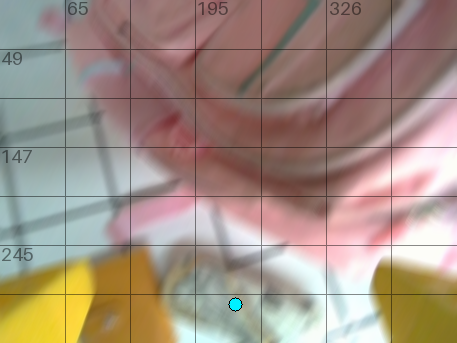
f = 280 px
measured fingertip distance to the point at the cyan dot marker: 0.186 metres
